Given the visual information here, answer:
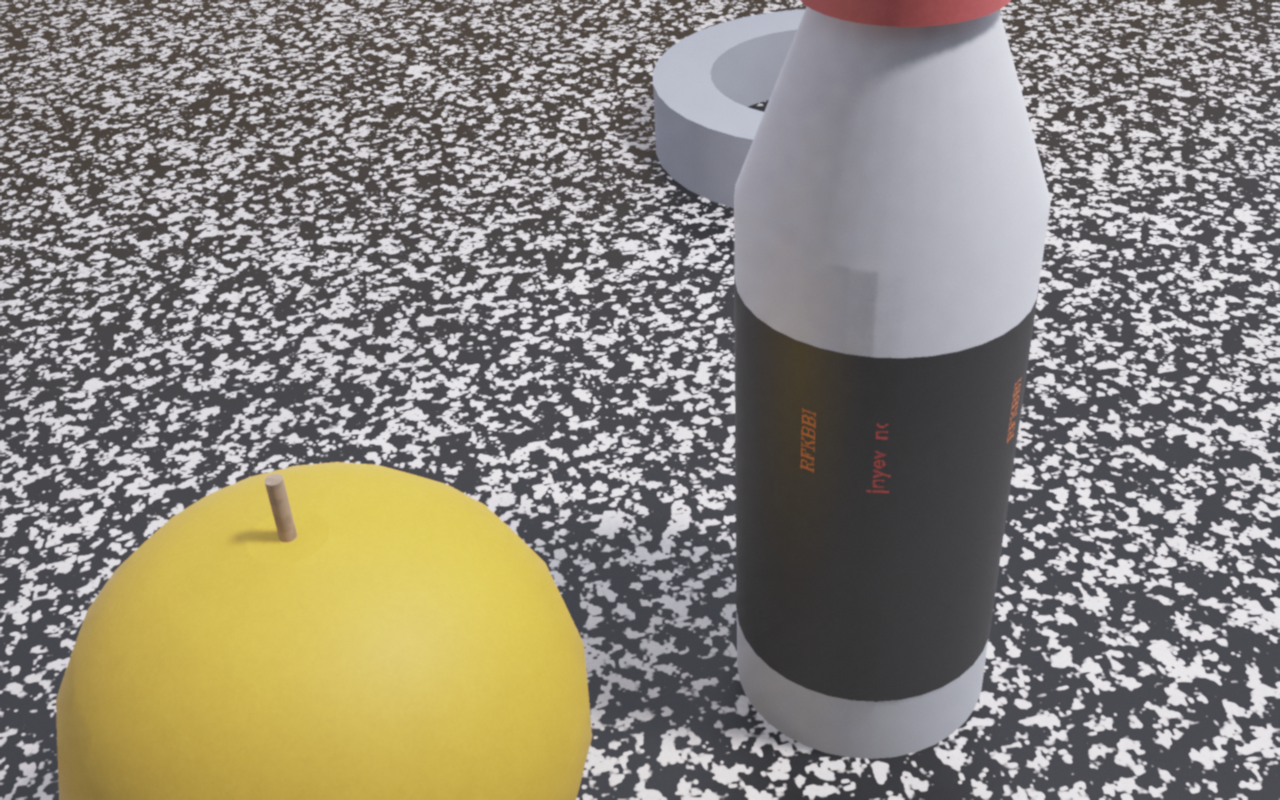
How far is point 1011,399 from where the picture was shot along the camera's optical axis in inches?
8.36

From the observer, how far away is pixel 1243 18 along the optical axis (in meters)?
0.53

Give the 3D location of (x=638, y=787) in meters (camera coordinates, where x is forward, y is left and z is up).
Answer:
(0.245, 0.000, -0.069)

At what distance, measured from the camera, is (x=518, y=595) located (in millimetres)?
198

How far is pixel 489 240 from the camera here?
41.2 centimetres

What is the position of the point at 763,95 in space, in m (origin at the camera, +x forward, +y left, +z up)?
(0.484, -0.043, 0.107)

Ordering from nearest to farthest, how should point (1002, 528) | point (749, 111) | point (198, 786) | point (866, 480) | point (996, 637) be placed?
1. point (198, 786)
2. point (866, 480)
3. point (1002, 528)
4. point (996, 637)
5. point (749, 111)

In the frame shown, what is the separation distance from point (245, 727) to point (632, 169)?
0.30m

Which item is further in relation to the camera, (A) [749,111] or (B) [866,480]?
(A) [749,111]

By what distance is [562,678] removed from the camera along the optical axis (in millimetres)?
200

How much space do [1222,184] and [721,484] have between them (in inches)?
8.22

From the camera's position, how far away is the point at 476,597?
0.630 feet

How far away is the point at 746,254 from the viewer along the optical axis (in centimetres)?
20.6

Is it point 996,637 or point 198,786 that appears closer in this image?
point 198,786

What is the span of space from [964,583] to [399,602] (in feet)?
0.32

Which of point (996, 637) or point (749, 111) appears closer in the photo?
point (996, 637)

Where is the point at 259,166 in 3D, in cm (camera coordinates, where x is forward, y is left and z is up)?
(46.1, 12.7, 7.8)

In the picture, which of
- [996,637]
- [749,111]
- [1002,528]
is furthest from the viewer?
[749,111]

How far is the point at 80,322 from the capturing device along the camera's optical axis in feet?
1.26

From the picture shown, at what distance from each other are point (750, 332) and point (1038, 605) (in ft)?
0.34

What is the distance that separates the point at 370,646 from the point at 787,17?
0.36 metres

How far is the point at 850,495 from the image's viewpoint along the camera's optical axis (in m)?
0.21

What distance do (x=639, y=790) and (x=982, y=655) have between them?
2.60 inches
